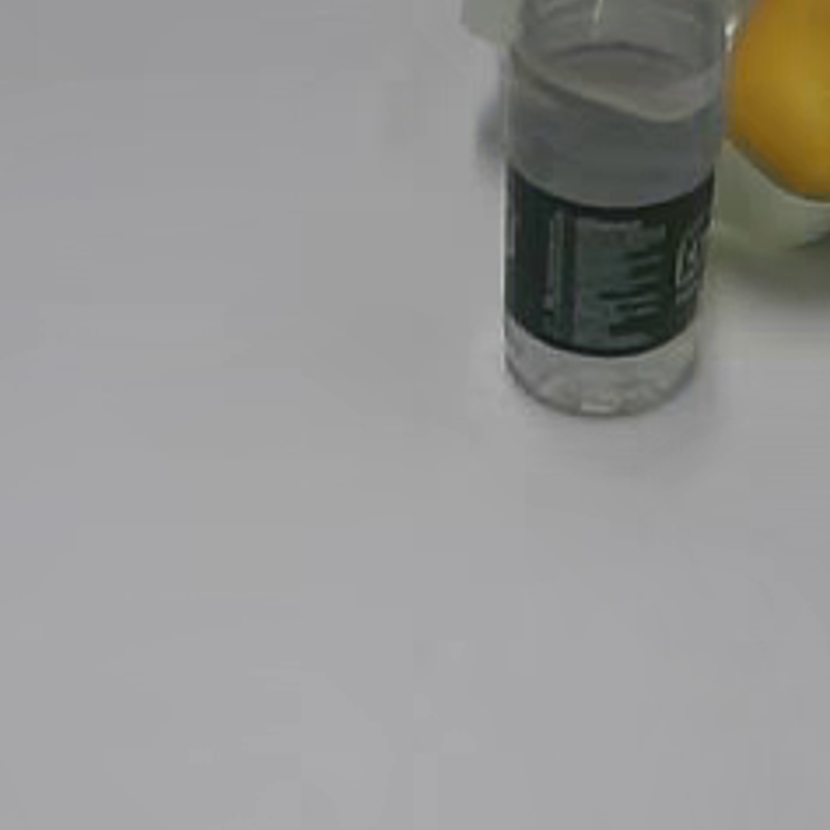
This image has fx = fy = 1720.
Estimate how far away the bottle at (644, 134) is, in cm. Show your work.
Real size ~ 5.5 cm
Opposite edges: (508, 132), (718, 136)
Apparent size = sqrt((718 - 508)**2 + (136 - 132)**2) = 210 px
Distance from the camera = focal length * real size / apparent size = 1720 * 5.5 / 210 = 45.0 cm
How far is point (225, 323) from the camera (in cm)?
54.6
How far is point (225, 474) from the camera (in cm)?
49.9
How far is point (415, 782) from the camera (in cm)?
42.5
